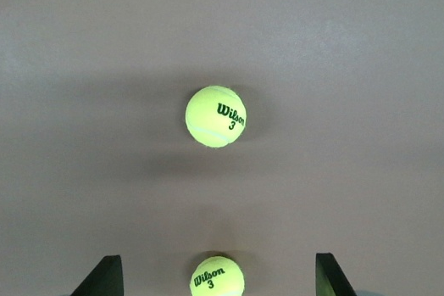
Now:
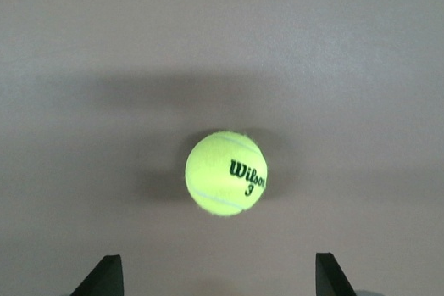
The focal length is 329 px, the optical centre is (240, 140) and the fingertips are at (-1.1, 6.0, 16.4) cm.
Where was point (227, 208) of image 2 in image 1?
[216, 140]
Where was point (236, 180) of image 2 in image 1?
[222, 117]
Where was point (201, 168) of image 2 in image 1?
[196, 109]
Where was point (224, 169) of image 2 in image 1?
[213, 109]
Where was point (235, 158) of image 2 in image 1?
[221, 101]
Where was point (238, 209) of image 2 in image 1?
[225, 142]
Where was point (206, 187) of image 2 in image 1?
[200, 123]
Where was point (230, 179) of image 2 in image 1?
[217, 117]
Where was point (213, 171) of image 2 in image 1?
[205, 111]
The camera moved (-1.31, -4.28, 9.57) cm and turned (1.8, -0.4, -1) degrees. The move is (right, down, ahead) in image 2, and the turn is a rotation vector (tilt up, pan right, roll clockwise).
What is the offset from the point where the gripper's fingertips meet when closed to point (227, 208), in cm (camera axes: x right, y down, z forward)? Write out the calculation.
In image 1: (216, 140)
Lens distortion: small
With the camera's turn undone = (216, 140) rotated by (-1.8, 0.4, 1) degrees = (218, 150)
Shift in y = 150 − 208 = -58 px
Pixels from centre = 150 − 140 = 10 px
Depth = (focal length × move down − pixels from centre × move ahead) / shift = (329 × (-4.28) − 10 × 9.57) / (-58) = (-1408.12 − 95.7) / (-58) = -1503.82 / (-58) = 25.9 cm
Right of the camera = (x − centre x) × depth / focal length = (227 − 240) × 25.9 / 329 = -1.0 cm
Down from the camera = (y − centre y) × depth / focal length = (208 − 140) × 25.9 / 329 = 5.4 cm
Offset = (right, down, depth) − fingertips = (-1.0, 5.4, 25.9) − (-1.1, 6.0, 16.4) = (0.1, -0.6, 9.5) cm
Between the fingers? no
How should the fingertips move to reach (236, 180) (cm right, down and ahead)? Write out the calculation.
In image 1: (222, 117)
Lens distortion: small
With the camera's turn undone = (222, 117) rotated by (-1.8, 0.4, 1) degrees = (225, 127)
Shift in y = 127 − 180 = -53 px
Pixels from centre = 127 − 140 = -13 px
Depth = (focal length × move down − pixels from centre × move ahead) / shift = (329 × (-4.28) − (-13) × 9.57) / (-53) = (-1408.12 − (-124.41)) / (-53) = -1283.71 / (-53) = 24.2 cm
Right of the camera = (x − centre x) × depth / focal length = (236 − 240) × 24.2 / 329 = -0.3 cm
Down from the camera = (y − centre y) × depth / focal length = (180 − 140) × 24.2 / 329 = 2.9 cm
Offset = (right, down, depth) − fingertips = (-0.3, 2.9, 24.2) − (-1.1, 6.0, 16.4) = (0.8, -3.1, 7.8) cm
Between the fingers? no
